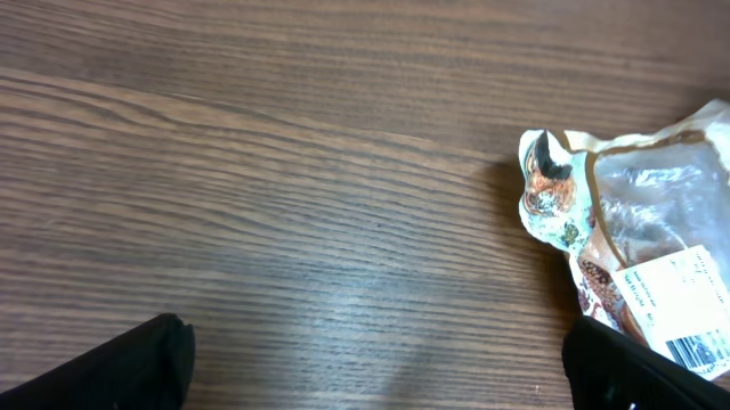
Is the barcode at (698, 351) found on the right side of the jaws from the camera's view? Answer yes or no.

Yes

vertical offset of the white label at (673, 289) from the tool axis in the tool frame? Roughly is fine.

3 cm down

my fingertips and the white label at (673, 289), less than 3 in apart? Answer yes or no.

No

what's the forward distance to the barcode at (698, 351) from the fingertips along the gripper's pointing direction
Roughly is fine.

4 cm

